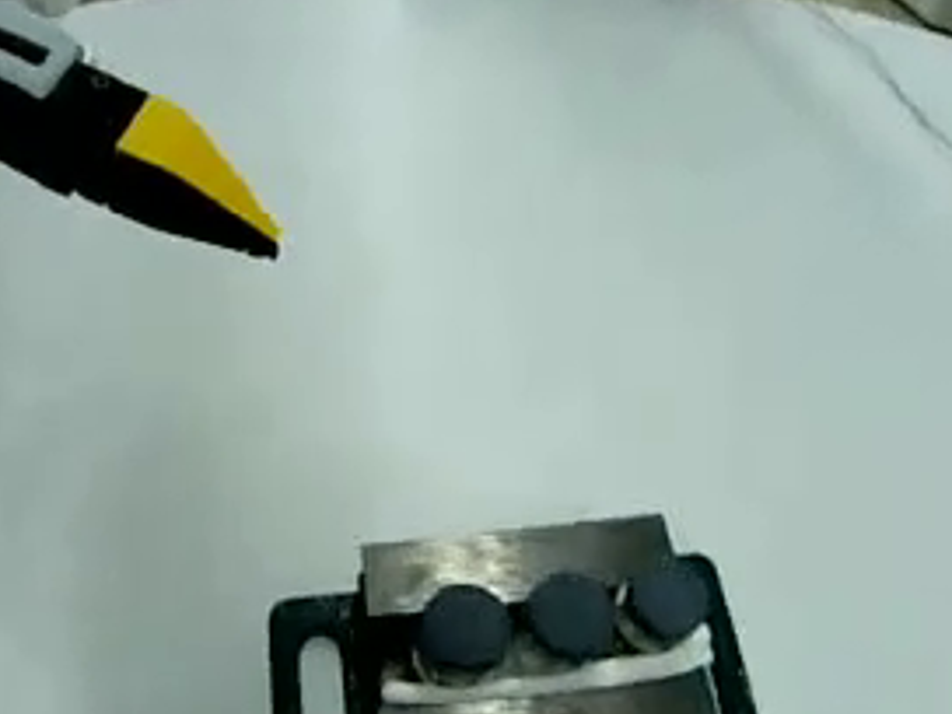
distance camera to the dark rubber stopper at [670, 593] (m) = 0.15
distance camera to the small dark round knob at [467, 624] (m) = 0.15
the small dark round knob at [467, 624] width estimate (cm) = 2
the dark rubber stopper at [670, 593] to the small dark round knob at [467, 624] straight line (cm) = 4
